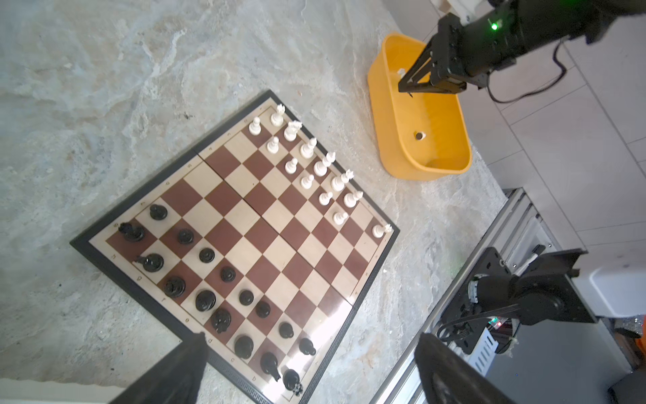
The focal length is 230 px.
[INFO] the board seen at column 266, row 241 distance from lens: 29 cm
[INFO] the corner rook seen at column 381, row 229 distance from lens: 34 cm
[INFO] point column 519, row 385 distance from lens: 40 cm
[INFO] point column 280, row 56 distance from lens: 38 cm
[INFO] point column 85, row 298 distance from lens: 22 cm
[INFO] point column 324, row 48 distance from lens: 42 cm
